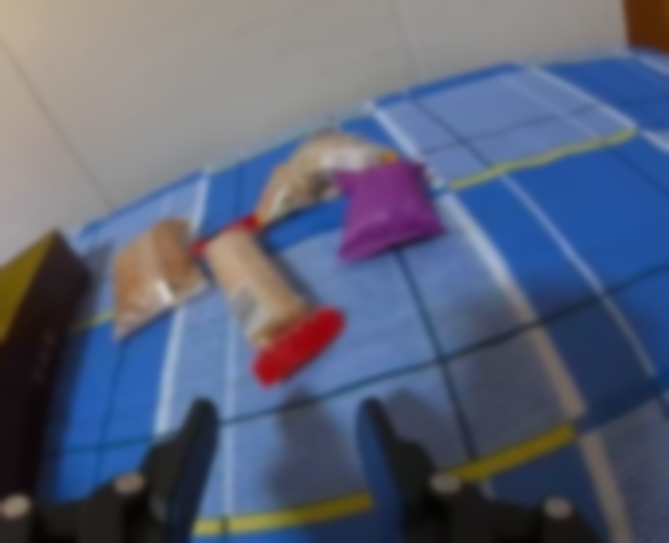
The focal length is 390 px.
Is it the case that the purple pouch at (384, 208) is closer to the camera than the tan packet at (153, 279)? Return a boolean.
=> True
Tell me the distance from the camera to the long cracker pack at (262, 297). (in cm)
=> 17.3 centimeters.
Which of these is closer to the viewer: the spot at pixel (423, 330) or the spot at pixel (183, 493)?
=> The spot at pixel (183, 493).
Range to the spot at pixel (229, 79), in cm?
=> 36.9 centimeters.
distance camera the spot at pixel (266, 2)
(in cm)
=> 32.5 centimeters.
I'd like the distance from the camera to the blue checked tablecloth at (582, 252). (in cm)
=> 16.2 centimeters.
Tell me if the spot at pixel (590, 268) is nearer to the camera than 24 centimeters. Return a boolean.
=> True
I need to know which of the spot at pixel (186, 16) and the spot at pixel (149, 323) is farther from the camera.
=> The spot at pixel (186, 16).
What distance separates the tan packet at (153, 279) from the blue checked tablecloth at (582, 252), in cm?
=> 24.3 centimeters.
